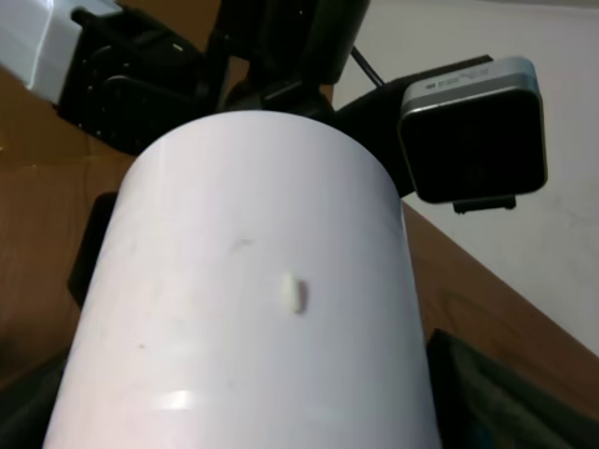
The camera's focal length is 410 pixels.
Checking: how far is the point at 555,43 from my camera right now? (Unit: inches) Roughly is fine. 20 inches
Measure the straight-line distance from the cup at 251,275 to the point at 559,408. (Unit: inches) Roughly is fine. 2 inches
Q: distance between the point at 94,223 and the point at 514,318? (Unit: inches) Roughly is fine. 25 inches
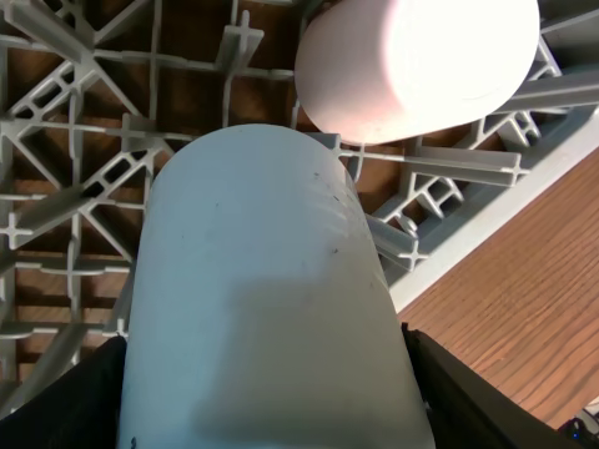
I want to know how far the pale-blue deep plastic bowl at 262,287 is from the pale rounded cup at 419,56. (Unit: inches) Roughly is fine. 4 inches
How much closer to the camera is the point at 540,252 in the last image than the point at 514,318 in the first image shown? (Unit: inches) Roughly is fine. 11 inches
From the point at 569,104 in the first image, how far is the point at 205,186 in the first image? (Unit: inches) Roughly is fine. 22 inches
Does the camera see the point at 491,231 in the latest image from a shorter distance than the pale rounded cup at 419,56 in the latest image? no
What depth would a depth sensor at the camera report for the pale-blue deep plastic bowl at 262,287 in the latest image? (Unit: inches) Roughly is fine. 3 inches
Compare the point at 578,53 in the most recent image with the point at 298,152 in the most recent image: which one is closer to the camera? the point at 298,152 in the most recent image
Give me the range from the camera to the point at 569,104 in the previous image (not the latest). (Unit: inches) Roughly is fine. 20 inches
